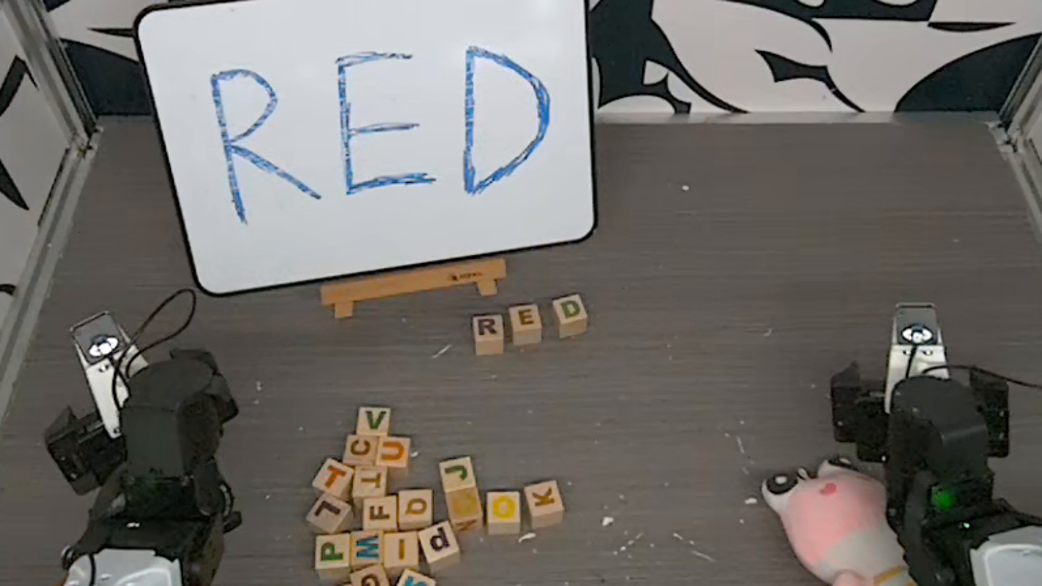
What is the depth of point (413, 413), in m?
0.977
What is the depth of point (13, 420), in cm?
99.7
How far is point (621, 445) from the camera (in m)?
0.961
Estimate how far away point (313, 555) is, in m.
0.863
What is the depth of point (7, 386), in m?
1.042
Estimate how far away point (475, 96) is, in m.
0.964
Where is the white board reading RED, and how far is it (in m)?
(345, 132), 0.953 m
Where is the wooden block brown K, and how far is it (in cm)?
(545, 504), 89.2 cm
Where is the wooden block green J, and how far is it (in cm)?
(456, 475), 90.6 cm
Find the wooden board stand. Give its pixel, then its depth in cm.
(343, 296), 100.2 cm
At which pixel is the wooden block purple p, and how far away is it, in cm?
(439, 547), 86.6 cm
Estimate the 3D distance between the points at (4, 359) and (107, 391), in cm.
41.2
